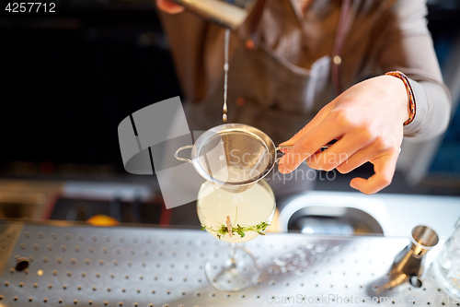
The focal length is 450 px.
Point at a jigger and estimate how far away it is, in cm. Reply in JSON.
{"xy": [409, 260], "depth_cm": 49.2}
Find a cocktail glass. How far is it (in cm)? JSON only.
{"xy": [240, 228], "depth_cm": 45.9}
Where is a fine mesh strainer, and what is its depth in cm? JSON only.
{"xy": [233, 156], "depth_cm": 48.5}
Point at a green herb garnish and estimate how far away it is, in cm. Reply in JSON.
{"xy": [237, 229], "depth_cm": 45.9}
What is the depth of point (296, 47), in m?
0.679
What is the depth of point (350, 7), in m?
0.627
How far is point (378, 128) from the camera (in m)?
0.411
